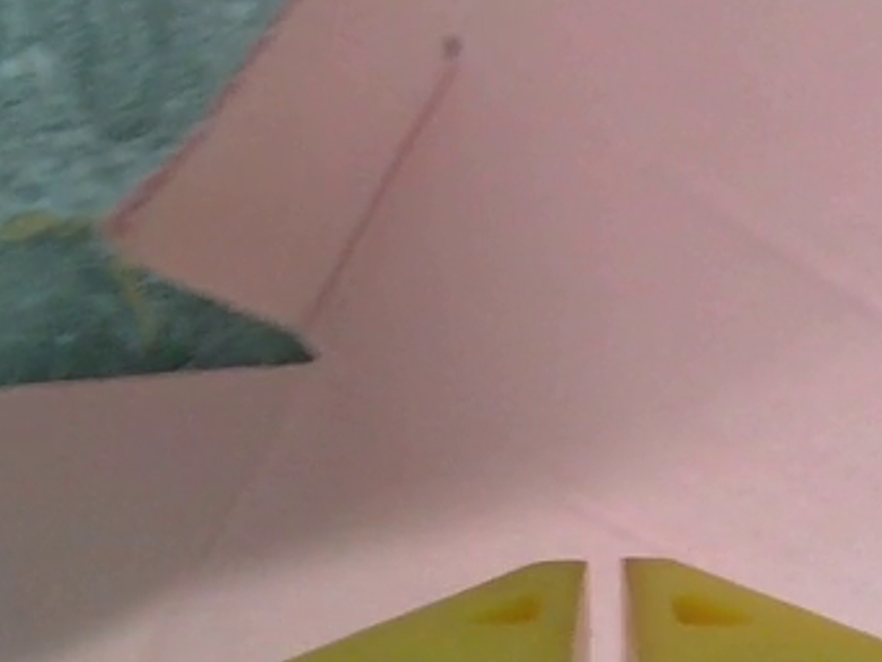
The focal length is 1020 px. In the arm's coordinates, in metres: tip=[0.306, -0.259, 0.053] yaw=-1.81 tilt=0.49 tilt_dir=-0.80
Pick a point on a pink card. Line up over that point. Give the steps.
Pink card: pixel (860, 81)
Where the gripper would land: (521, 502)
Offset right in the image ≈ 0.047 m
Offset up in the image ≈ 0.054 m
Image right, in the arm's axes = (cos(yaw), sin(yaw)) = (cos(-1.81), sin(-1.81)) = (-0.237, -0.972)
Image up, in the arm's axes = (-sin(yaw), cos(yaw)) = (0.972, -0.237)
Move = offset right × image right + offset up × image up = 0.047 × (-0.237, -0.972) + 0.054 × (0.972, -0.237) = (0.041, -0.058) m
Target = tip + move = (0.306, -0.259) + (0.041, -0.058) = (0.347, -0.317) m
Length of the move = √(0.041² + (-0.058)²) = 0.071 m
Lined up already (within 0.02 m)? 0.071 ≥ 0.02, so no
